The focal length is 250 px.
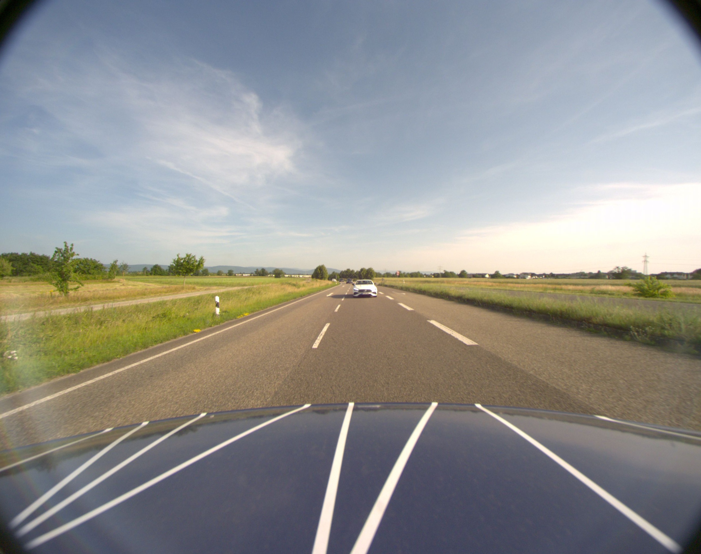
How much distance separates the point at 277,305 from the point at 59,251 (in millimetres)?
17889

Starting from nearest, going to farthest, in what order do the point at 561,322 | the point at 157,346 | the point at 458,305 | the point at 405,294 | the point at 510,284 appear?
the point at 157,346
the point at 561,322
the point at 458,305
the point at 405,294
the point at 510,284

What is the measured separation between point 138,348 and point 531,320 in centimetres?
1160

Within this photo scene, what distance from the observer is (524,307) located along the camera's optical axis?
369 inches

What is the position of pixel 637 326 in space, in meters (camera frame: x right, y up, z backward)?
(6.58, -1.07, -5.68)

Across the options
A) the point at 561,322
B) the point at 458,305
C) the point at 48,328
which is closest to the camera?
the point at 561,322

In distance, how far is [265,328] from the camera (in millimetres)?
8715

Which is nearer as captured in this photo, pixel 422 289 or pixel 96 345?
pixel 96 345

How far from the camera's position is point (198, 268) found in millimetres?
31798

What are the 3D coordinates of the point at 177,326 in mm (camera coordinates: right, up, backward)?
(-6619, -1767, -9332)

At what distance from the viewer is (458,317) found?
31.9 ft

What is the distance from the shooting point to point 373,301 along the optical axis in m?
17.0

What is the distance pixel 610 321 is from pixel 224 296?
22.4 metres

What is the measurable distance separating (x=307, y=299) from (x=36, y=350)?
14.0m

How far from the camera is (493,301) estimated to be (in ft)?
38.0

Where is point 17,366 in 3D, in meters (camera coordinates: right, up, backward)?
(-7.05, -1.82, -5.20)

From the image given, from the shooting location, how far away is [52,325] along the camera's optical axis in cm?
923

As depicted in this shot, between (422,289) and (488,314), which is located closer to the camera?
(488,314)

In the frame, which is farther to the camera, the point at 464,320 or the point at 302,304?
the point at 302,304

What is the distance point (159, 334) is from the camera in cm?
748

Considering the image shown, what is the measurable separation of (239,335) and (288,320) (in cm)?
250

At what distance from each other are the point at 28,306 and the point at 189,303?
962 cm

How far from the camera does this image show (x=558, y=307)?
7.93 meters
